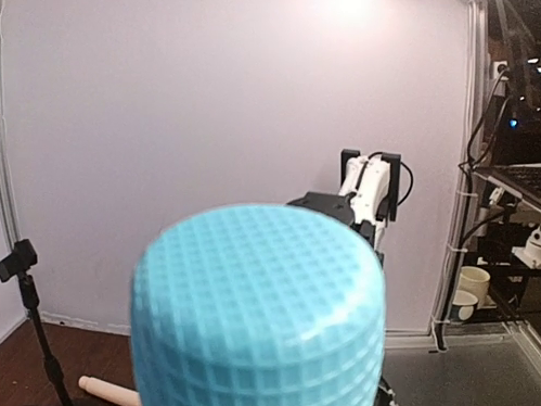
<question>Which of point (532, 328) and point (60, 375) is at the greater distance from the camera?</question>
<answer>Point (532, 328).</answer>
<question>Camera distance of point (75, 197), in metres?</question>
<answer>Approximately 0.734 meters.</answer>
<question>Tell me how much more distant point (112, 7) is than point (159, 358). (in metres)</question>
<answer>Approximately 0.574 meters.</answer>
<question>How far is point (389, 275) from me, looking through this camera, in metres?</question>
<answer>Approximately 0.721 meters.</answer>
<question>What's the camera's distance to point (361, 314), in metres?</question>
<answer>Approximately 0.050 meters.</answer>
